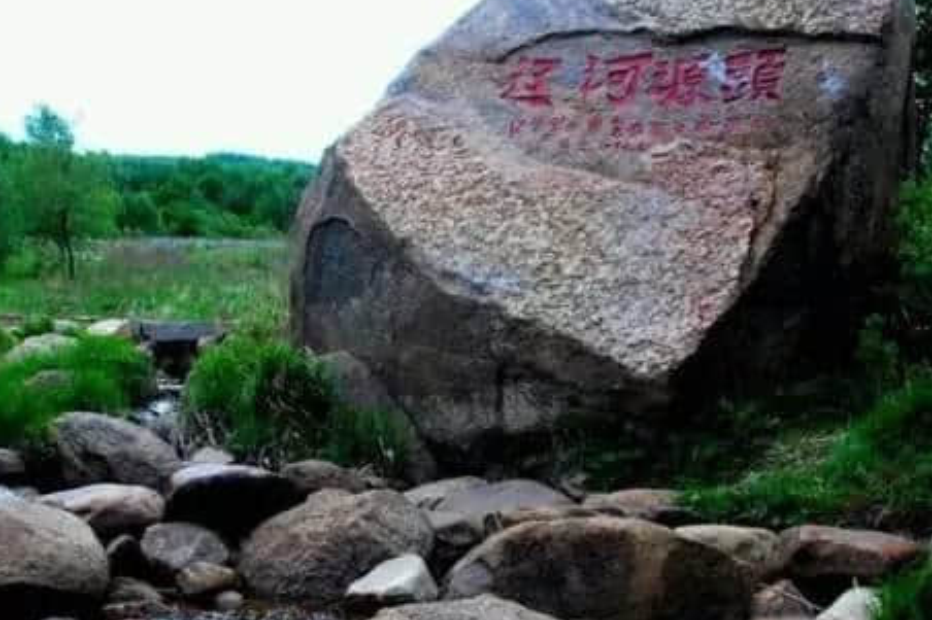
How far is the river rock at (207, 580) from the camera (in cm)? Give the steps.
Edges: (175, 579), (238, 579)
Real size ≈ 30.8 cm
Apparent size = 238 − 175 = 63 px
Focal length ≈ 1410 px
Distance from the camera = focal length × real size ÷ apparent size = 1410 × 30.8 ÷ 63 = 689.3 cm
